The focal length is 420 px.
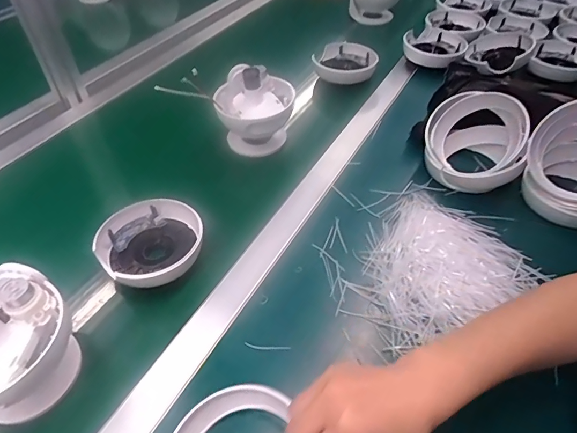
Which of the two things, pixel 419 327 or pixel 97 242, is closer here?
pixel 419 327

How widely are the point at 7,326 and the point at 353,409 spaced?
0.297m

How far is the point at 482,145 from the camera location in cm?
61.6

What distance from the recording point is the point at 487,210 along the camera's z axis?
21.00 inches

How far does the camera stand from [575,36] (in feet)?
2.846

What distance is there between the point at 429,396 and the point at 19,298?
1.099 ft

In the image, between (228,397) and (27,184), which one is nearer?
(228,397)

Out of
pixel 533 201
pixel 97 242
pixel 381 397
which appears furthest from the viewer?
pixel 533 201

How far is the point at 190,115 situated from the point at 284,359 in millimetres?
608

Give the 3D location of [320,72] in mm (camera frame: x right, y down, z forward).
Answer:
(59, -265, 775)

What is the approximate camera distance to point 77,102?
736 mm

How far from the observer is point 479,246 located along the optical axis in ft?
1.616

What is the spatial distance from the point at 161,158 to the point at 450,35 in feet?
2.118

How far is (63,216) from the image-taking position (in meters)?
0.872

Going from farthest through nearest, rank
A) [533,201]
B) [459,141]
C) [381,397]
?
[459,141] → [533,201] → [381,397]

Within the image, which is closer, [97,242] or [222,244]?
[97,242]

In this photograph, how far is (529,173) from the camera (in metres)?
0.541

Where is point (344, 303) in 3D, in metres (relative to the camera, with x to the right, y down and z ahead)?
(0.059, 0.094, 0.445)

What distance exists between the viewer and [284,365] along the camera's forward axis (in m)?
0.405

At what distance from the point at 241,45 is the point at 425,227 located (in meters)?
0.919

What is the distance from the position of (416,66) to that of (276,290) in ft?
1.841

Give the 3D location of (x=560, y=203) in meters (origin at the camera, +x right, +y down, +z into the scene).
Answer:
(0.331, -0.015, 0.509)

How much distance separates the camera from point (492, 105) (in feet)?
1.862
